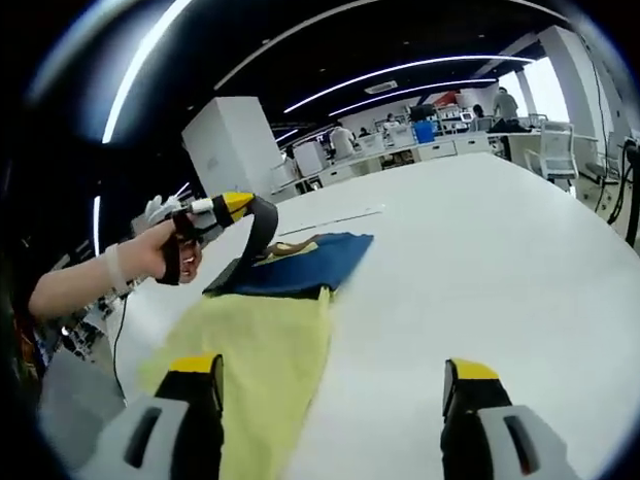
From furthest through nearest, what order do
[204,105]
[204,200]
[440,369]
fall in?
[204,105] > [204,200] > [440,369]

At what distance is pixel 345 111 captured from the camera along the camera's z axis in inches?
223.52

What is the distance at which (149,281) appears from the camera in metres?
1.040

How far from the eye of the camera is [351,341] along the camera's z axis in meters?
0.182

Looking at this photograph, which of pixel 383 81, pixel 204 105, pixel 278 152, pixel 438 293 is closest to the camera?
pixel 438 293

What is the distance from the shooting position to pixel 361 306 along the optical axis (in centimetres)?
22.1

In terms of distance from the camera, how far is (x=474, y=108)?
106.14 inches

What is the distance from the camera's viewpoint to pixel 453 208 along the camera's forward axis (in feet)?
1.126

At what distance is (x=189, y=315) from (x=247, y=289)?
0.155 m

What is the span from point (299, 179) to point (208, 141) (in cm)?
155.8

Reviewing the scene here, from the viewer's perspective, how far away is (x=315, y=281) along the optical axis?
0.918 feet

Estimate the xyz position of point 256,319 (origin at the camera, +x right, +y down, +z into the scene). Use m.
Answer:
(-0.086, 0.105, 0.267)

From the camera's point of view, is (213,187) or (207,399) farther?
(213,187)

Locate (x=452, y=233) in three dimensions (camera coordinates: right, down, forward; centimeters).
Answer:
(19.2, -1.3, 27.4)

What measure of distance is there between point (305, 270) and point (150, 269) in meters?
0.235

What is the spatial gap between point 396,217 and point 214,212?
322 millimetres

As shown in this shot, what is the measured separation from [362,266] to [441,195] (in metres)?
0.288

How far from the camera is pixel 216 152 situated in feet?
8.885

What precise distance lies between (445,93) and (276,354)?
683.8 cm

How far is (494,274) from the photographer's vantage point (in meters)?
0.170

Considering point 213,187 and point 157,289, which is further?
point 213,187

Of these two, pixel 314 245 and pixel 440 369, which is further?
pixel 314 245

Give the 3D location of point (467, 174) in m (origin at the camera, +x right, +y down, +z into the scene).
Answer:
(0.415, -0.197, 0.498)
